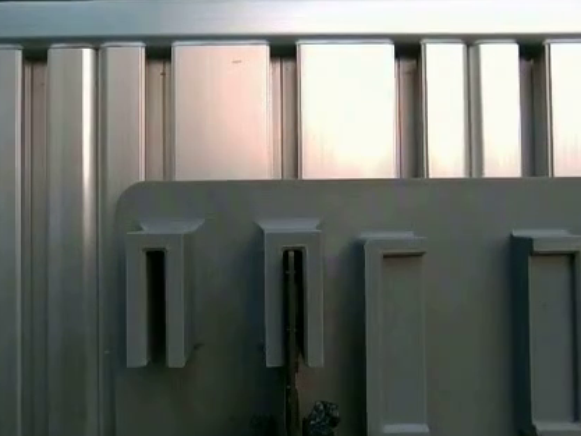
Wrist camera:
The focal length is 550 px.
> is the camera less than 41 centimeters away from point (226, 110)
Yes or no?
Yes
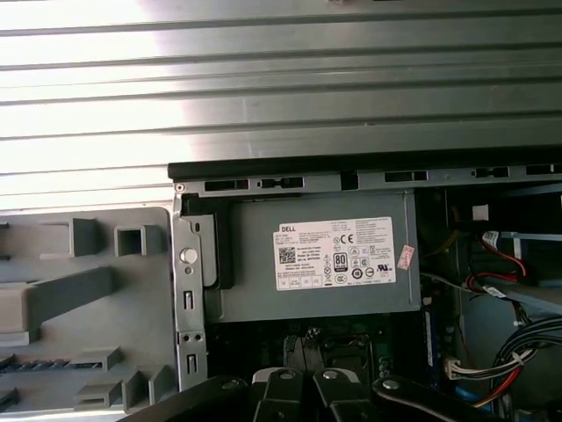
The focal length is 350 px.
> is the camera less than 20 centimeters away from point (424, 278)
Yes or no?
No
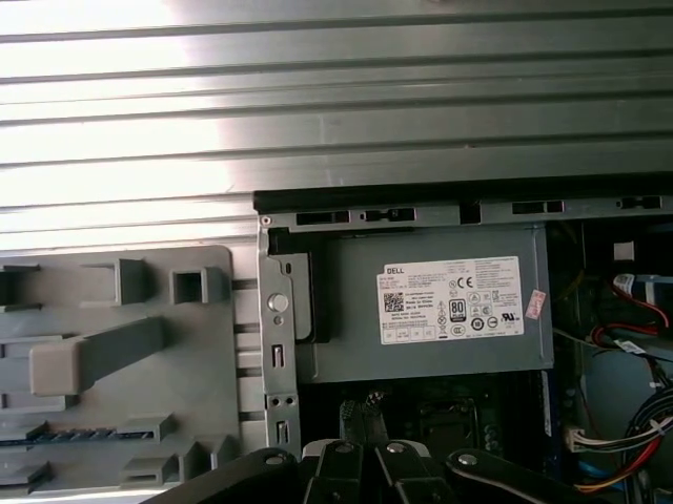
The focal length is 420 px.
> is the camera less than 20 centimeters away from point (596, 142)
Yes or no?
No
